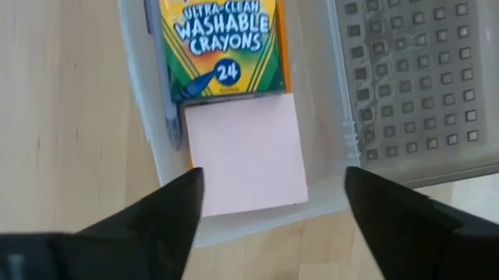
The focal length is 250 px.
distance camera the blue pen at (168, 117)
(in cm) No need to be exact. Answer in a sentence.
Answer:
The distance between the lens and the blue pen at (168, 117) is 18 centimeters.
Is the blue pen at (168, 117) left or right of the gripper, and by how much? (in cm) No need to be exact. Answer in a sentence.
Answer:
The lateral shift required before the jaws line up with the blue pen at (168, 117) is 7 centimeters left.
Tell me the up/down offset of the blue pen at (168, 117) relative to the end effector's line of sight in the wrist image. (in cm) No need to be exact. Answer in a sentence.
Answer:
From the hand camera's perspective, the blue pen at (168, 117) is offset from the gripper centerline by 1 centimeter up.
